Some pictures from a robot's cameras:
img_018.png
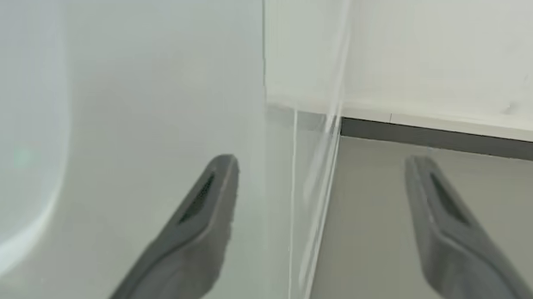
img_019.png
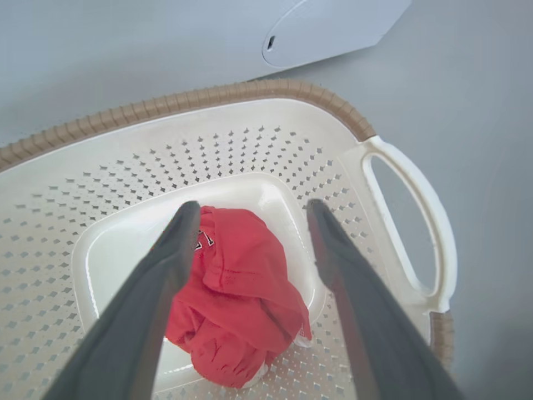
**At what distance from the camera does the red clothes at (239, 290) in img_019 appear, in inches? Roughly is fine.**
about 8 inches

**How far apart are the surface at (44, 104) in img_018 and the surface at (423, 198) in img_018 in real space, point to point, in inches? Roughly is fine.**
about 7 inches

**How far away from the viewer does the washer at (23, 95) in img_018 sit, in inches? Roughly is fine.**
about 8 inches

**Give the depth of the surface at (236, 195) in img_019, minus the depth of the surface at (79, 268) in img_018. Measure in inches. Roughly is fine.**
3 inches

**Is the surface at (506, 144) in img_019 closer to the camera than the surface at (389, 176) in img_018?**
yes

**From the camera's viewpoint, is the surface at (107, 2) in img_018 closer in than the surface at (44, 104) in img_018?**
yes

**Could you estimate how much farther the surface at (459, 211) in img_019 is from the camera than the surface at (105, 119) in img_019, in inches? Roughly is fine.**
about 7 inches

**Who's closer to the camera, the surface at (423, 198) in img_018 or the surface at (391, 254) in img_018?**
the surface at (423, 198) in img_018

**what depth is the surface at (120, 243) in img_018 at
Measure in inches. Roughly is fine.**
about 8 inches

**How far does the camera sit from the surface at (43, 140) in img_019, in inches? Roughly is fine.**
about 6 inches

